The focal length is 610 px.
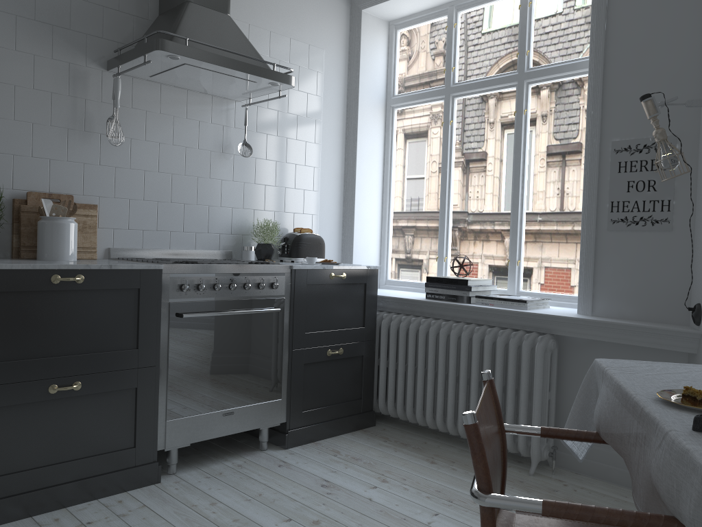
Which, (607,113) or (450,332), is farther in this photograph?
(450,332)

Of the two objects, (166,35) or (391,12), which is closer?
(166,35)

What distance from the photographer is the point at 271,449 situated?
3.41 metres

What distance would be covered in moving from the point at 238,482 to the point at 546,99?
9.28 feet

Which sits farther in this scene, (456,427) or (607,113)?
(456,427)

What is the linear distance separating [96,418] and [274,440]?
111 centimetres

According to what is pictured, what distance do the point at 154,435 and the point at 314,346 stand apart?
1.03 metres

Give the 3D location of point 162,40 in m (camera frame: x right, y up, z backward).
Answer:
(-0.88, 1.04, -2.85)

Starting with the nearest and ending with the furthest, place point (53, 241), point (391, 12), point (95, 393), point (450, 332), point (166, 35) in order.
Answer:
point (95, 393) < point (53, 241) < point (166, 35) < point (450, 332) < point (391, 12)

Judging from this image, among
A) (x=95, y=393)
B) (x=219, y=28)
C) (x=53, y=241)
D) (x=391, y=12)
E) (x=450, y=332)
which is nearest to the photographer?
(x=95, y=393)

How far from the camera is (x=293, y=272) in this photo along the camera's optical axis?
340 cm

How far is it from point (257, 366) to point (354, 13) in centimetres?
271

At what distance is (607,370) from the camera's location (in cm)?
165

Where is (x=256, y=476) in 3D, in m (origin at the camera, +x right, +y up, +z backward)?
(-0.47, -1.05, -3.00)

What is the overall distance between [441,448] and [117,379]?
6.07 feet

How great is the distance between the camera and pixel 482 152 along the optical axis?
4.08 m

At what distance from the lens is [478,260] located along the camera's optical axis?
4.10 metres

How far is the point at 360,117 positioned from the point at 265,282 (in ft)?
5.74

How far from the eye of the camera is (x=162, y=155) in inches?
137

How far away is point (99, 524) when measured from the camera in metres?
2.44

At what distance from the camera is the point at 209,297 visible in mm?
3043

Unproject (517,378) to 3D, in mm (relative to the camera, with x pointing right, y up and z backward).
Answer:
(907, -624, -3301)

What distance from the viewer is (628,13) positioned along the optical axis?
3058mm
